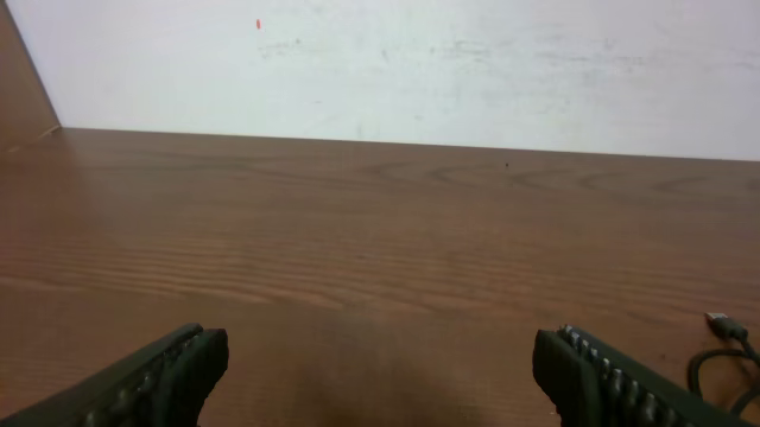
Please say if the black plug at (727, 327) is on the left or right of the tool.
Right
Where along the depth axis is the black plug at (727, 327), counting from the camera?
Around 308 mm
